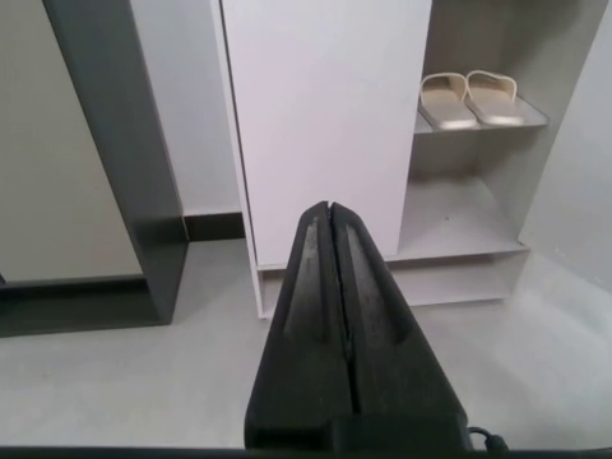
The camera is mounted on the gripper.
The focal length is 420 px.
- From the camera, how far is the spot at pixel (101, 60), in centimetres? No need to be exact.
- approximately 65 cm
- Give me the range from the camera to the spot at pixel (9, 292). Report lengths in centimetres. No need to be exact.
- approximately 93 cm
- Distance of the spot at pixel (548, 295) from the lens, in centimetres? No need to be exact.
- approximately 94 cm
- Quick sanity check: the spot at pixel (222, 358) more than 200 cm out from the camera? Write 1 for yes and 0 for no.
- 0
